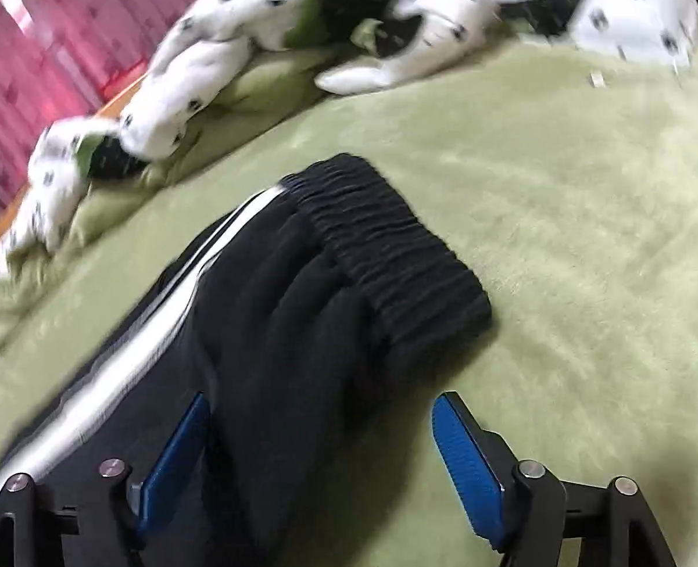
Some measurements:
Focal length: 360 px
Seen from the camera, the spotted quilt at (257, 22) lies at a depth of 452 mm.
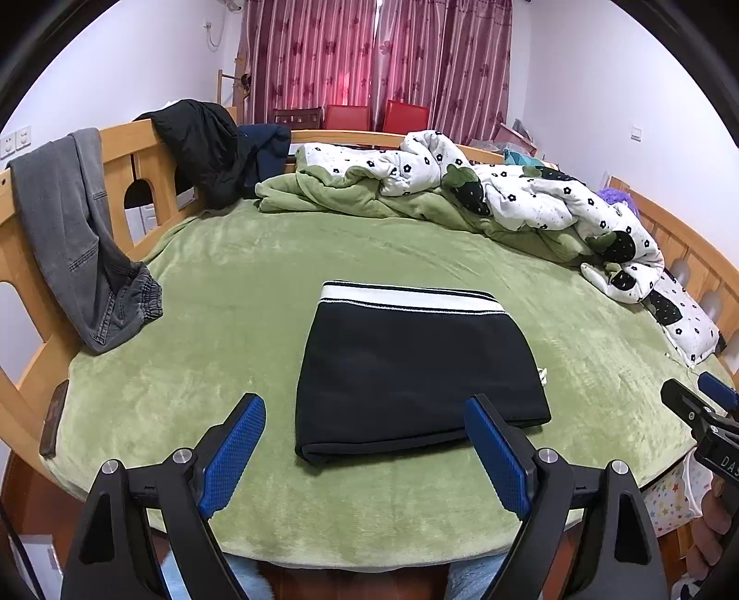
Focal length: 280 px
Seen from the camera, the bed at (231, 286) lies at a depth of 537 mm.
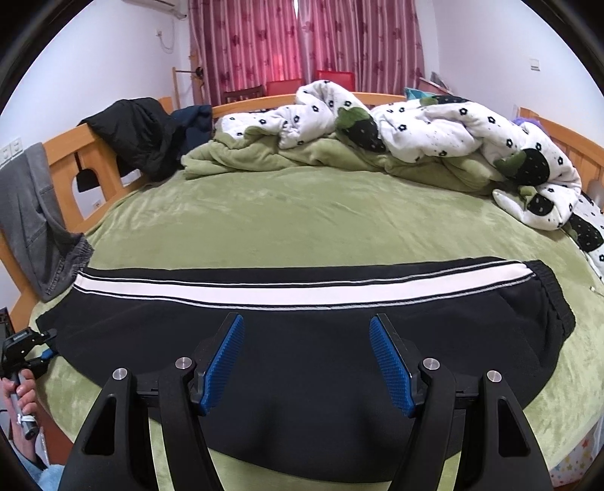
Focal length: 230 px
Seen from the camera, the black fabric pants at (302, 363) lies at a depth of 233 mm.
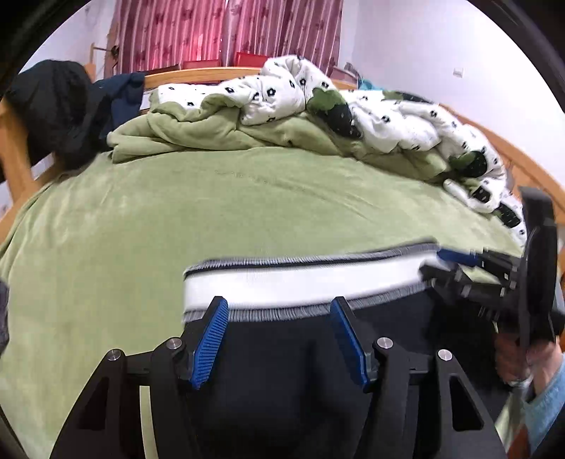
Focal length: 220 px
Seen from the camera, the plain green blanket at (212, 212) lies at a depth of 333 mm.
